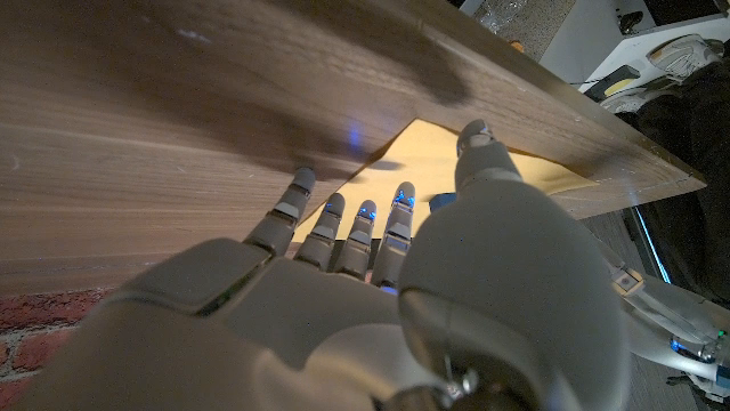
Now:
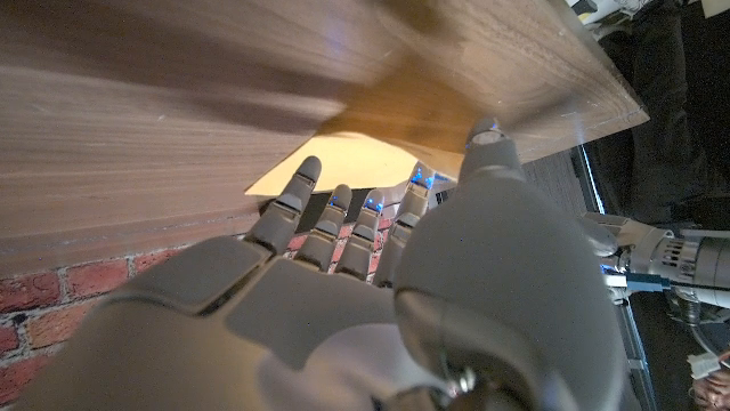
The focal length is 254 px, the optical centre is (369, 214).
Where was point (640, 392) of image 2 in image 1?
out of view
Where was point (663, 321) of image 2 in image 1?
out of view
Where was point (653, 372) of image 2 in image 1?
out of view
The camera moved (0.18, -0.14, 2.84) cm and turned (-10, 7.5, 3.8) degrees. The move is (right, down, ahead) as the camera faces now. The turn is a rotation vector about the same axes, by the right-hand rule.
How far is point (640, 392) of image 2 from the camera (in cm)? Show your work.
In image 1: out of view, so can't triangulate
Estimated depth: about 144.2 cm
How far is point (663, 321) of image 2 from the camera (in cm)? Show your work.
In image 1: out of view, so can't triangulate
Estimated depth: about 134.0 cm
